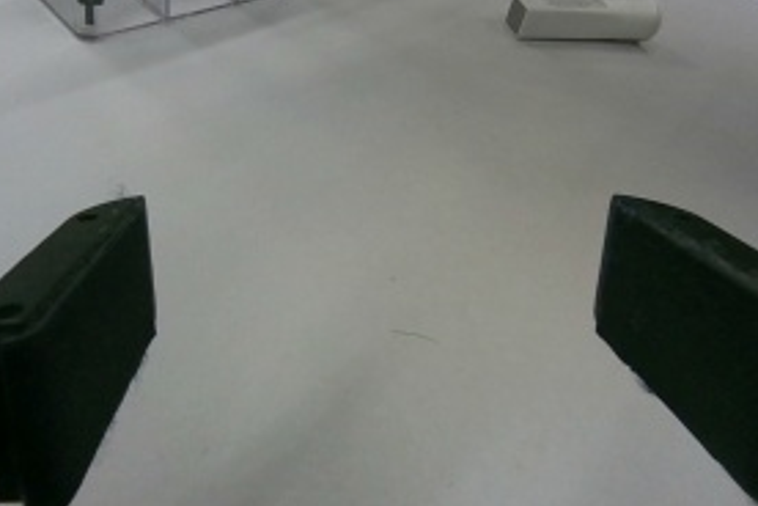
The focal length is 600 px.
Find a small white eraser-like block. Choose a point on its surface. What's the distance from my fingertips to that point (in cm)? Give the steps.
Where the fingertips would meet: pixel (380, 227), depth ≈ 11.4 cm
Small white eraser-like block: pixel (545, 15), depth ≈ 33.3 cm
Ahead = object depth − fingertip depth = 33.3 − 11.4 = 21.9 cm
Right of the fingertips ≈ 11.1 cm
Down from the fingertips ≈ -10.4 cm
Straight-line distance = √(ahead² + right² + down²) = √(21.9² + 11.1² + (-10.4)²) = 26.7 cm
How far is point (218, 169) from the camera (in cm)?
22.3
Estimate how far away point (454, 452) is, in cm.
15.9
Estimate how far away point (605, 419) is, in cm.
17.5
